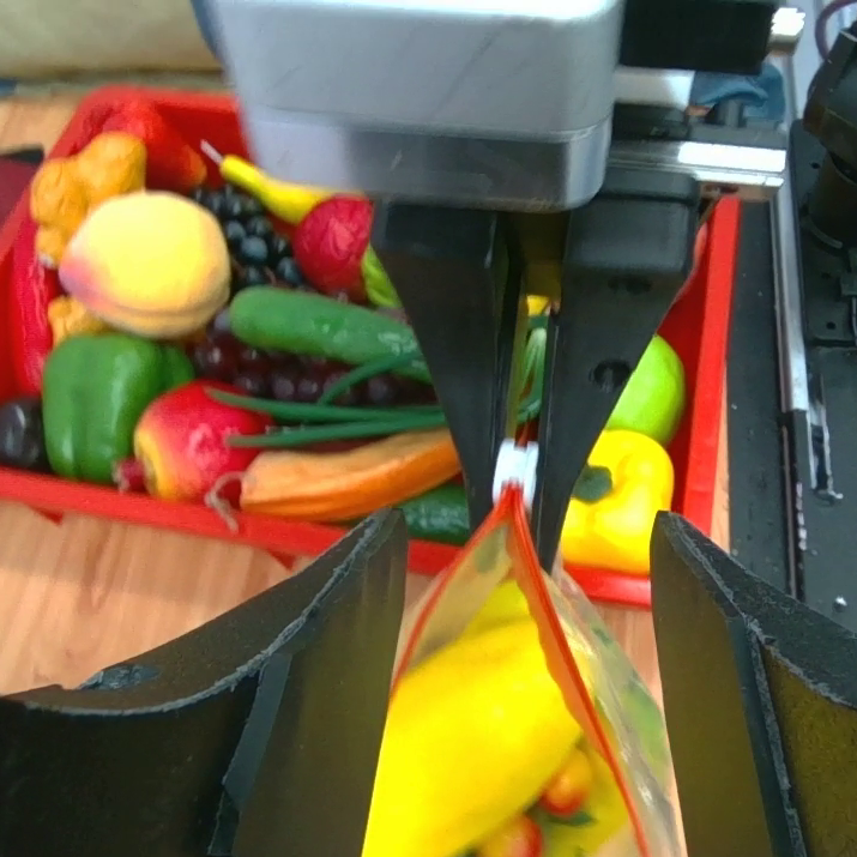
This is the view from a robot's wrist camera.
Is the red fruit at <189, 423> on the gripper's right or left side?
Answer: Pretty sure it's left.
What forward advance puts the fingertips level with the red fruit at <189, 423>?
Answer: Roughly 18.1 centimetres ahead of the tips.
